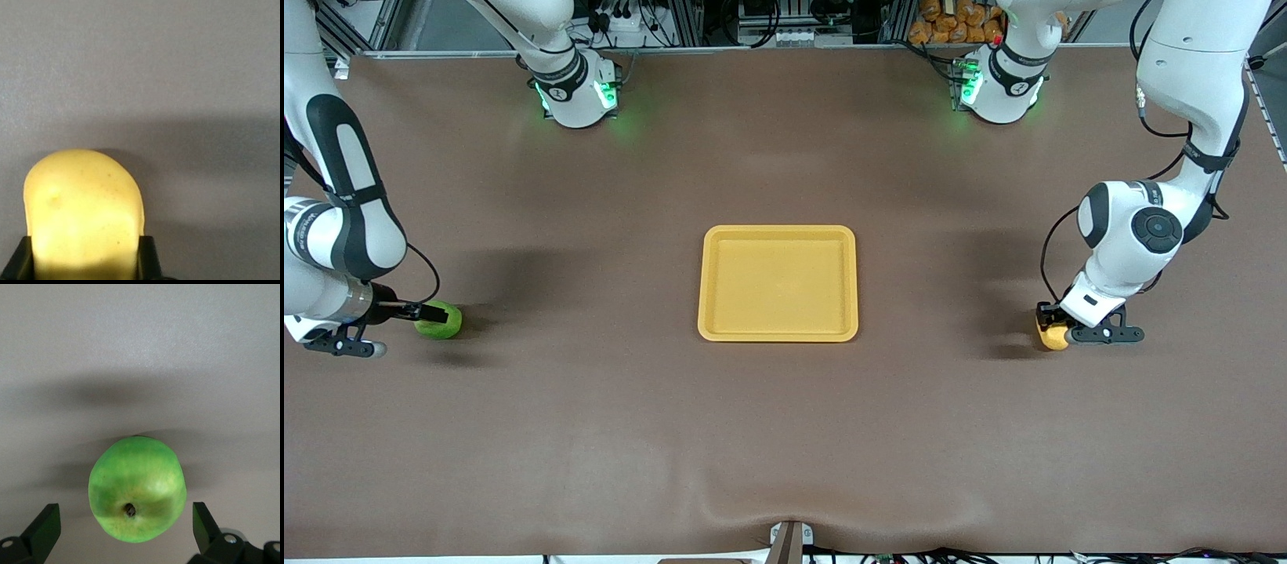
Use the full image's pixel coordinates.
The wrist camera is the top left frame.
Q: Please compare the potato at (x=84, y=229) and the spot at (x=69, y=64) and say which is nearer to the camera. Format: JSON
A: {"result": "potato at (x=84, y=229)"}
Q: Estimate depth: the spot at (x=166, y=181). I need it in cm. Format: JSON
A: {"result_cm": 17.8}
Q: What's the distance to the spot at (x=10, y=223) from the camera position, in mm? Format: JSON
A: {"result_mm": 175}
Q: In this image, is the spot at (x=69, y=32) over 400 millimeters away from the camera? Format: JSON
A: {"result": false}
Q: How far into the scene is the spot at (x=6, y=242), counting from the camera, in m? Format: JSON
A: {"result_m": 0.175}
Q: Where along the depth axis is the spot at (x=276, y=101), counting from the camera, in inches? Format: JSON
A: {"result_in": 7.0}
